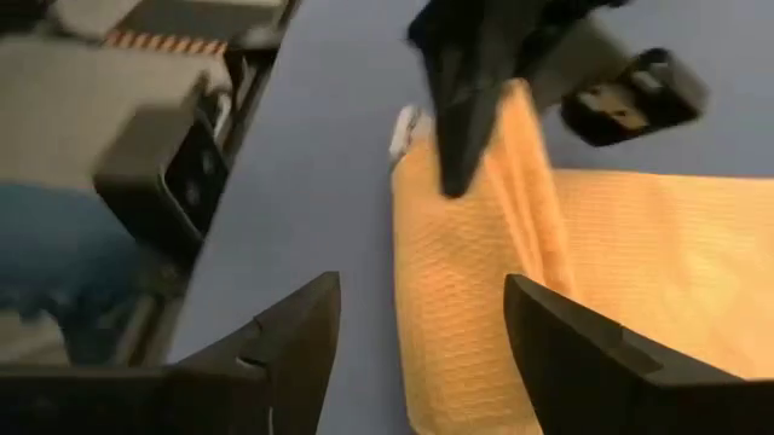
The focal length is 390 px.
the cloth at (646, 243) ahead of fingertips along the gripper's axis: 80 millimeters
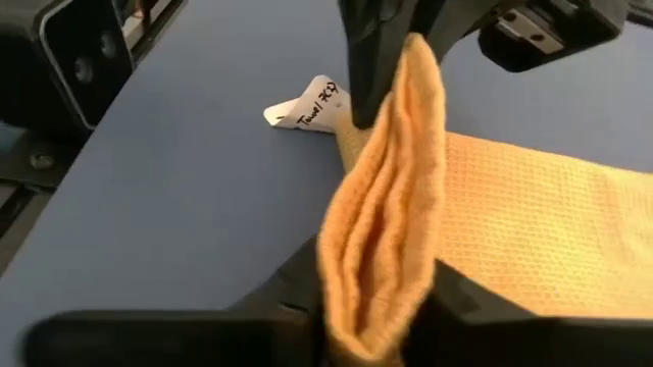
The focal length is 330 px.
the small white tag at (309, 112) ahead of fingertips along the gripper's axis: 70 millimeters
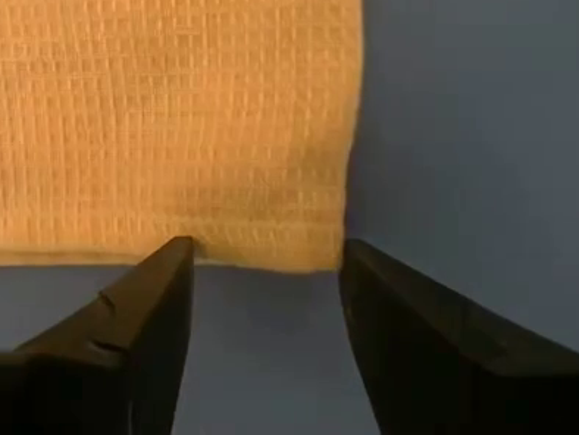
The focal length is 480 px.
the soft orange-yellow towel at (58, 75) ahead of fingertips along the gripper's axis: 25 millimeters
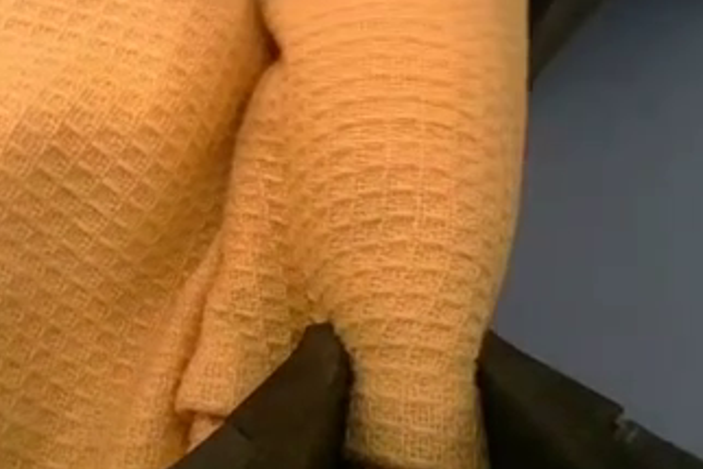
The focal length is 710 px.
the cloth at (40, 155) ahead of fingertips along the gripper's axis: 11 millimeters
